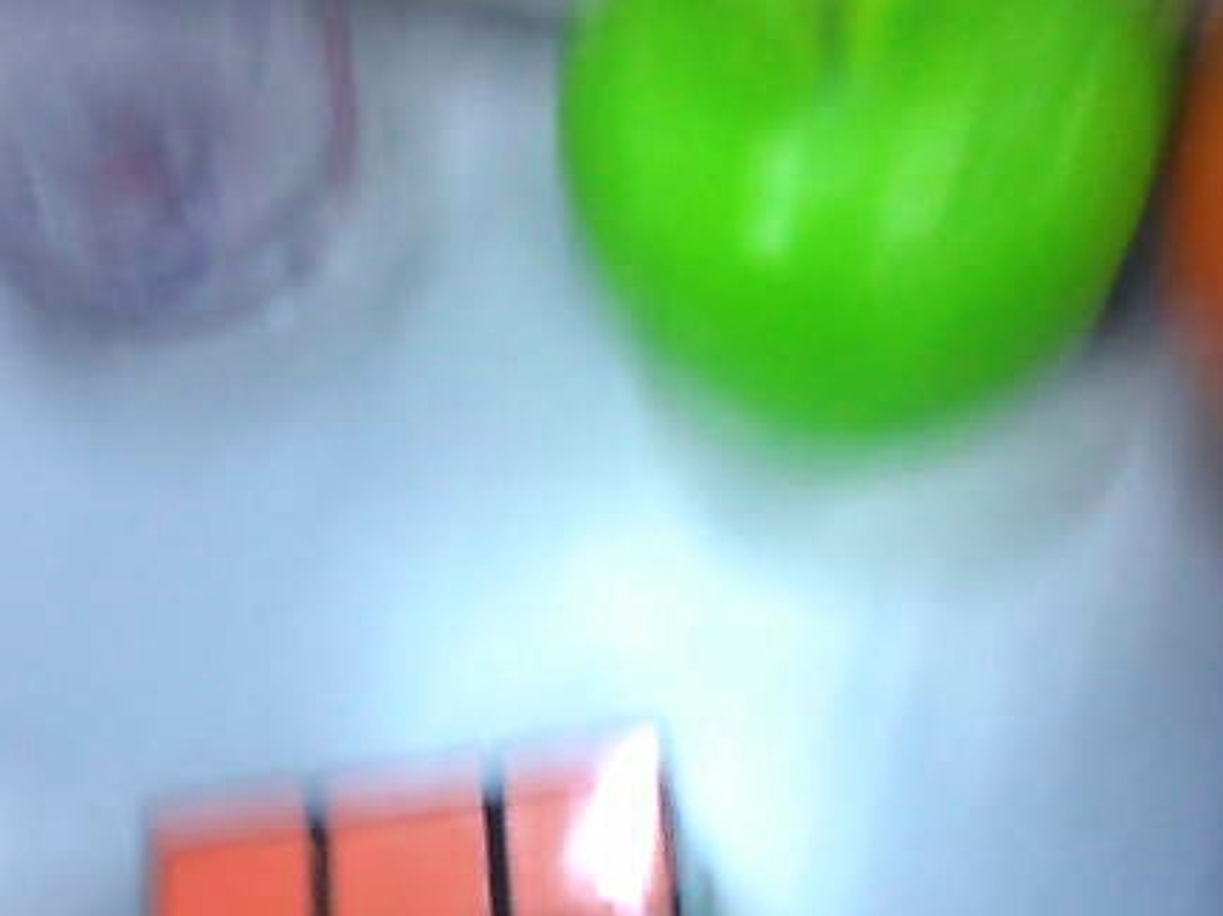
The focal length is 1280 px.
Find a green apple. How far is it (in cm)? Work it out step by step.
Position in the image: (866, 128)
Opposite edges: (567, 170), (1151, 170)
Apparent size = 1151 - 567 = 584 px
Actual size ≈ 7.6 cm
Distance from the camera = focal length · actual size / apparent size = 1280 · 7.6 / 584 = 16.7 cm
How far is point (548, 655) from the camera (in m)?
0.21
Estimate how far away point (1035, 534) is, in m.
0.20
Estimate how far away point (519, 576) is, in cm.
21.3
